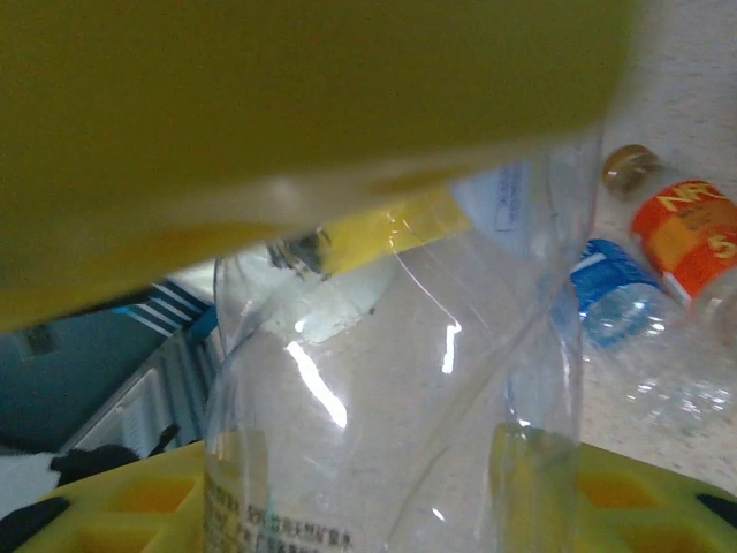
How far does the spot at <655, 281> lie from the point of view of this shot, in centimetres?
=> 27.9
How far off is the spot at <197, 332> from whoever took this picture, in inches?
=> 25.0
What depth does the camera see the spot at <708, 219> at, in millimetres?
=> 261
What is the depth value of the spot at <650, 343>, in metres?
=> 0.298
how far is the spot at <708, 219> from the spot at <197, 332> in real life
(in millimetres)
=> 589
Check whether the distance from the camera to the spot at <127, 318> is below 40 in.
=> yes
